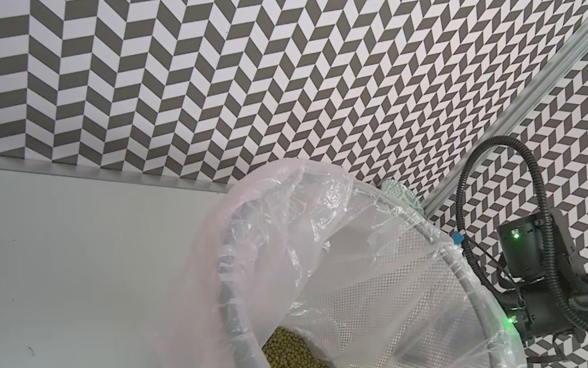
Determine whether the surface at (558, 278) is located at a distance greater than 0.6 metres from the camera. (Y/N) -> N
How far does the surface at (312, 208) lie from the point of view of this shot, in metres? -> Estimated at 0.303 metres.
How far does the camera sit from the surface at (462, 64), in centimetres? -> Estimated at 64.5 centimetres.
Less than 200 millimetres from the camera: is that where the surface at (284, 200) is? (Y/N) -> N
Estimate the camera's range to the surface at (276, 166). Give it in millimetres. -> 274 millimetres, roughly.
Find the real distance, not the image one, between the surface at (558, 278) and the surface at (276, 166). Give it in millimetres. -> I'd say 289 millimetres.
